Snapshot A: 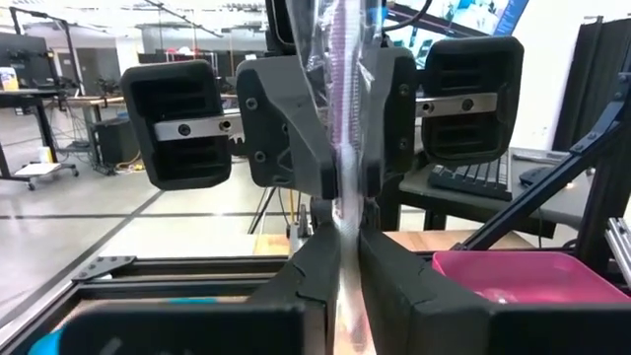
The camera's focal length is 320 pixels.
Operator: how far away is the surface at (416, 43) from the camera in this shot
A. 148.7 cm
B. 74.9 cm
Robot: B
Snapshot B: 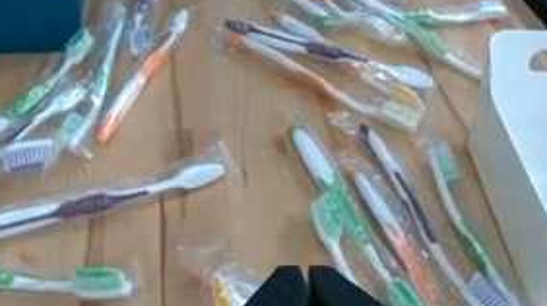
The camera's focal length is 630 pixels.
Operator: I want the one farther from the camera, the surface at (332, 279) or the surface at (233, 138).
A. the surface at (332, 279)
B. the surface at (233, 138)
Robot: B
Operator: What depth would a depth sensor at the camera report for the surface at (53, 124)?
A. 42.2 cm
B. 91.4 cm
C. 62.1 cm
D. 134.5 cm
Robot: A
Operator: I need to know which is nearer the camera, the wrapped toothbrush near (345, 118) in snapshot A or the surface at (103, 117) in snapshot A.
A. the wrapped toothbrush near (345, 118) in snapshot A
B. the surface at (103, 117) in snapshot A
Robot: A
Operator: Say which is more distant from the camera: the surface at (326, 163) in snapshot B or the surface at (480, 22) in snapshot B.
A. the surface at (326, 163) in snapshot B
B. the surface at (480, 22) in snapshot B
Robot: B
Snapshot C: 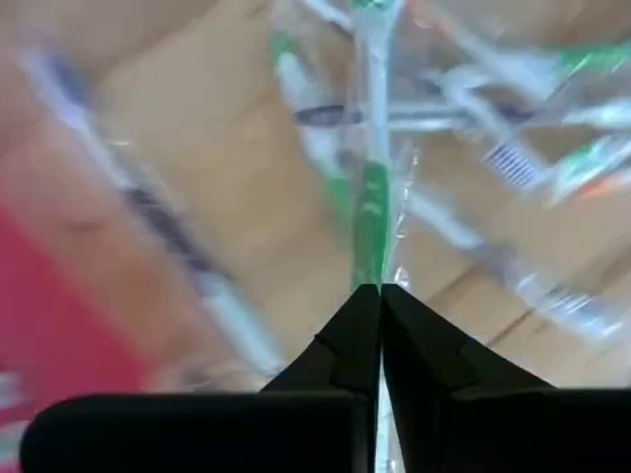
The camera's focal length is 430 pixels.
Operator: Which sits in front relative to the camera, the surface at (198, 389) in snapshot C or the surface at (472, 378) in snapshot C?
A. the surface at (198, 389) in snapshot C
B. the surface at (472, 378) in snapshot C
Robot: B
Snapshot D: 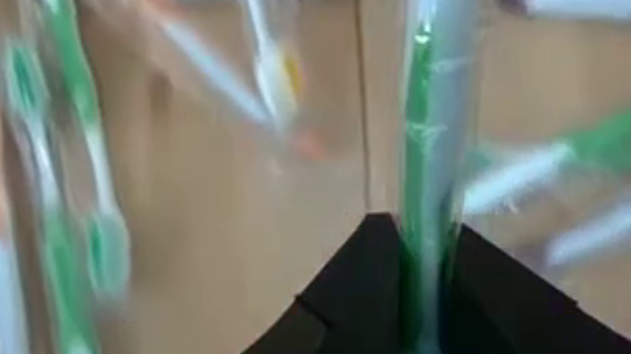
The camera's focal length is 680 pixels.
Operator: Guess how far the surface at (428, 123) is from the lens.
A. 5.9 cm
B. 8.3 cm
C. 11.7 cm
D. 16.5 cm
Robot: B
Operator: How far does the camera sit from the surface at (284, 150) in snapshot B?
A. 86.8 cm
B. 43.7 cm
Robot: B
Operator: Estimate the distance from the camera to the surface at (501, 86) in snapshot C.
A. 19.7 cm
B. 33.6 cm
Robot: A
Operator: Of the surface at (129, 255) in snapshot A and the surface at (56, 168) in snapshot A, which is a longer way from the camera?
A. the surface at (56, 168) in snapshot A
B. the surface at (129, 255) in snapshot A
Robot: A
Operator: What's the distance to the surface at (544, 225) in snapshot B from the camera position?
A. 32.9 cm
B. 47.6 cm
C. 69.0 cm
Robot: A
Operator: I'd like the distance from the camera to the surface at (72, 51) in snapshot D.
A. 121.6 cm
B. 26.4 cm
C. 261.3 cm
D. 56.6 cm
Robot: B
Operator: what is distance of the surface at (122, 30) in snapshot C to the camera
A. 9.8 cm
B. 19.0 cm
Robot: B
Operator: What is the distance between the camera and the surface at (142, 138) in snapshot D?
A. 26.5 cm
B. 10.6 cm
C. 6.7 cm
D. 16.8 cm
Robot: A
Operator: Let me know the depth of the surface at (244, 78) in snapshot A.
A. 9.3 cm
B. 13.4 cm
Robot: B
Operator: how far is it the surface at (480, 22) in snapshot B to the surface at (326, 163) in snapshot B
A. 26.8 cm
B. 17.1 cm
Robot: A
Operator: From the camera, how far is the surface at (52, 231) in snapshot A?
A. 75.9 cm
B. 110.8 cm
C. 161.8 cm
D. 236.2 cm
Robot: D
